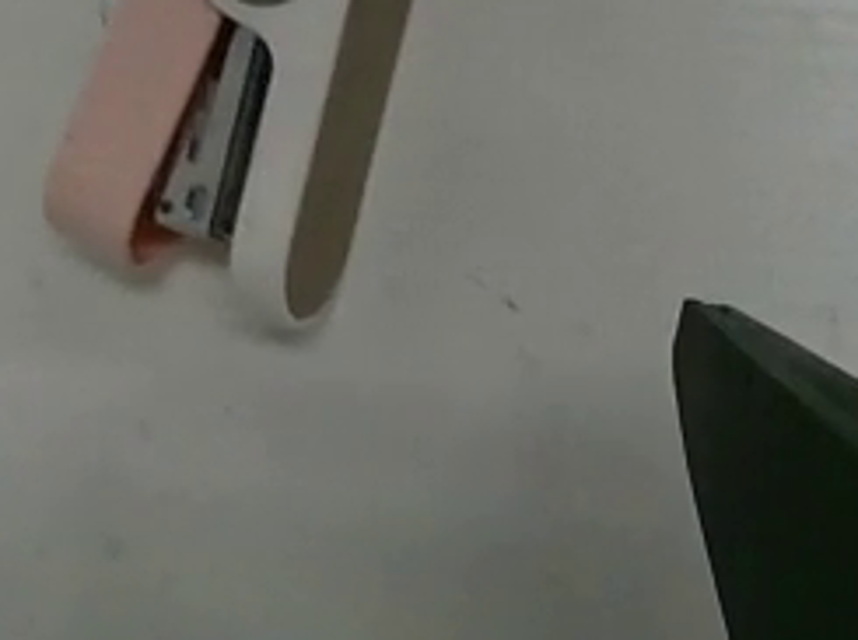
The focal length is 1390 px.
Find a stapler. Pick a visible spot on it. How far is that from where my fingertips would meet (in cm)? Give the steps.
Where the fingertips would meet: at (280, 343), depth ≈ 14.9 cm
Stapler: at (225, 127), depth ≈ 19.6 cm
Ahead = object depth - fingertip depth = 19.6 - 14.9 = 4.7 cm
Right of the fingertips ≈ -0.9 cm
Down from the fingertips ≈ -2.4 cm
Straight-line distance = √(ahead² + right² + down²) = √(4.7² + (-0.9)² + (-2.4)²) = 5.4 cm
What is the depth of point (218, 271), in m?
0.22
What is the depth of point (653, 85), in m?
0.20
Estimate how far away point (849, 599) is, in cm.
10.1
